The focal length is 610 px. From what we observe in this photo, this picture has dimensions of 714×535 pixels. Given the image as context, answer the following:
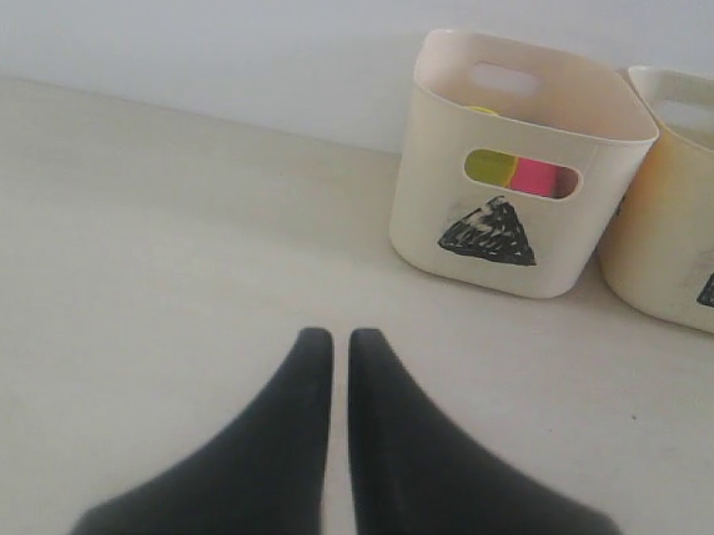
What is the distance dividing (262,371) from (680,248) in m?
0.32

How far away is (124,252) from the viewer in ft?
1.47

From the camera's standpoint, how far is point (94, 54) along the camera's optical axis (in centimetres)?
64.5

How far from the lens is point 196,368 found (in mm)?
371

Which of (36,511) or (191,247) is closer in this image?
(36,511)

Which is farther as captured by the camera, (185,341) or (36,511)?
(185,341)

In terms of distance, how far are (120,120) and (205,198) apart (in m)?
0.18

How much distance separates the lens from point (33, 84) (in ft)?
2.18

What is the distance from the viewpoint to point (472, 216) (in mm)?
449

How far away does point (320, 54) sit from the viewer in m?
0.62

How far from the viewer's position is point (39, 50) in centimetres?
64.9

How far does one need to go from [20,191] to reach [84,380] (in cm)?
22.1

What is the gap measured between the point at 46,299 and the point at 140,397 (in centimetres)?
10.5

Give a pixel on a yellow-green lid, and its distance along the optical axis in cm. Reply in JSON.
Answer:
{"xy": [492, 166], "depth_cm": 44.5}

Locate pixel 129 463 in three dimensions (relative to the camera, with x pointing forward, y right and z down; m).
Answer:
(0.313, -0.113, 0.097)

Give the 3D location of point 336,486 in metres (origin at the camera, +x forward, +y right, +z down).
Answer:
(0.326, -0.011, 0.113)

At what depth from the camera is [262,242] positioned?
1.607 ft

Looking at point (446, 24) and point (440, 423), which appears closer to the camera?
point (440, 423)
